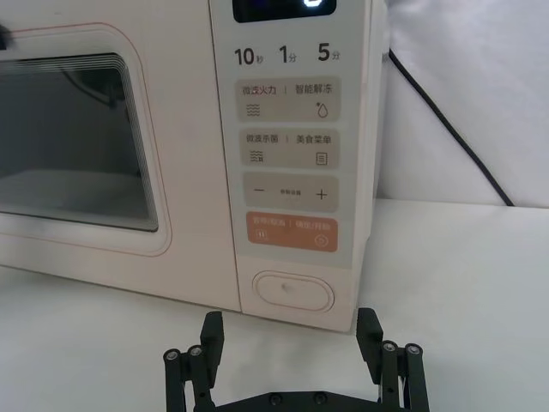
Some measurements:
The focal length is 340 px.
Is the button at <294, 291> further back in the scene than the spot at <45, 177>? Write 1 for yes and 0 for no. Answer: 0
